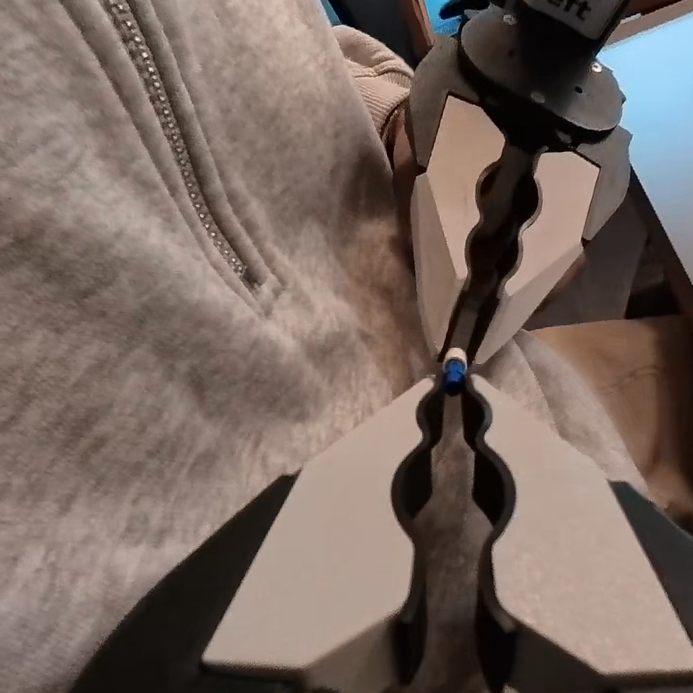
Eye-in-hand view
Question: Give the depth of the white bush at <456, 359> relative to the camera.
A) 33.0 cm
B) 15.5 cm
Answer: B

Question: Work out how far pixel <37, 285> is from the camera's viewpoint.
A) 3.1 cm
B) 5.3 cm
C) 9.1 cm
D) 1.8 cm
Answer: C

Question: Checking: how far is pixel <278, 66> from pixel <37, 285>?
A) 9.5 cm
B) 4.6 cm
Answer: A

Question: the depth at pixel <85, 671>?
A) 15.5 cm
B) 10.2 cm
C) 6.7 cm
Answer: C

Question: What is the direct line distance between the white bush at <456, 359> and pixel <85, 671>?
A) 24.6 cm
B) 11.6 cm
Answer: B

